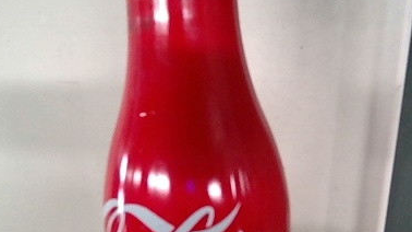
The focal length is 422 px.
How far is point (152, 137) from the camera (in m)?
0.095
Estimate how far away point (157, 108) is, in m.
0.094
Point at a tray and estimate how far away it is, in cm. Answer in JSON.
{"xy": [12, 119], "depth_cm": 20.5}
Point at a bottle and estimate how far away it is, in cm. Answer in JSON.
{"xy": [197, 197], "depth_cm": 9.4}
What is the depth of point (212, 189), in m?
0.095
